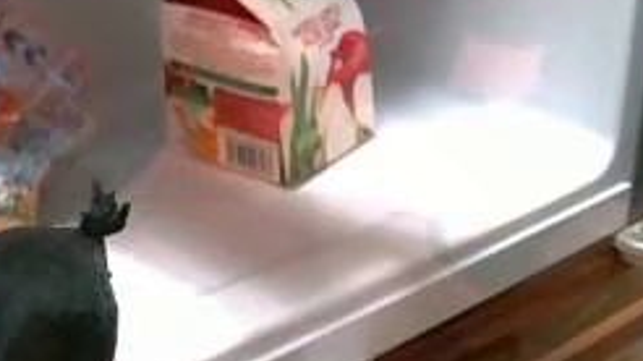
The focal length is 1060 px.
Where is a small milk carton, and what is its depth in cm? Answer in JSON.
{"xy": [265, 32], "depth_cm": 40.8}
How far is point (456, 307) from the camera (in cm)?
41.0
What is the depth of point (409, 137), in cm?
48.4
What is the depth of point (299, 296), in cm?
36.3
